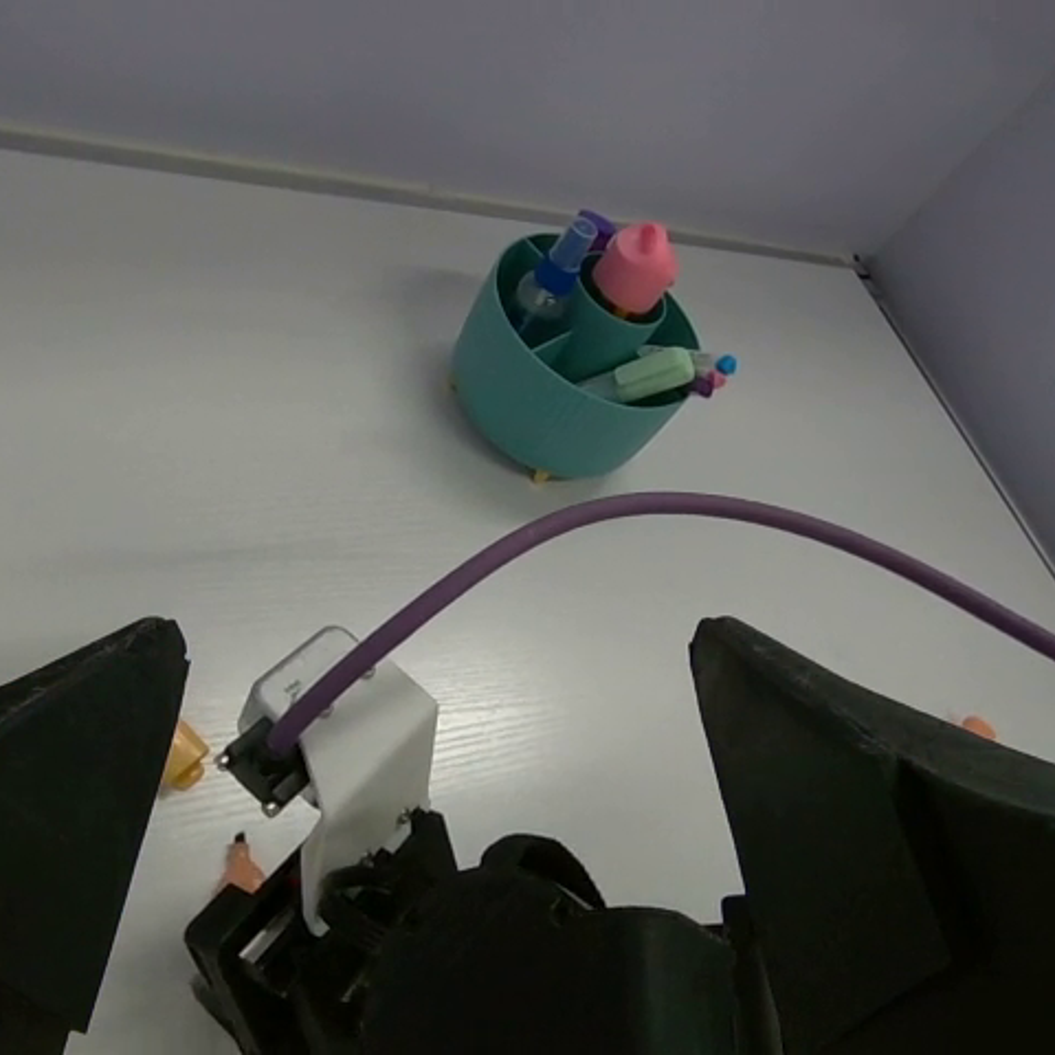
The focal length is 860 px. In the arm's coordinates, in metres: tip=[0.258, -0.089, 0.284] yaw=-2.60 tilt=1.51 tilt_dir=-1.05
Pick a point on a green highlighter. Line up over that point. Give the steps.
Green highlighter: pixel (662, 372)
Where the gripper would land: (214, 935)
Error right in the image: about 0.195 m
Error up in the image: about 0.299 m
Image right, in the arm's axes = (cos(yaw), sin(yaw)) = (cos(-2.60), sin(-2.60)) = (-0.857, -0.516)
Image up, in the arm's axes = (-sin(yaw), cos(yaw)) = (0.516, -0.857)
Move = error right * image right + error up * image up = 0.195 * (-0.857, -0.516) + 0.299 * (0.516, -0.857) = (-0.013, -0.357) m
Target = tip + move = (0.258, -0.089) + (-0.013, -0.357) = (0.245, -0.446) m
Length of the move = sqrt((-0.013)^2 + (-0.357)^2) = 0.357 m
Lined up to begin with (within 0.02 m)? 0.357 >= 0.02, so no
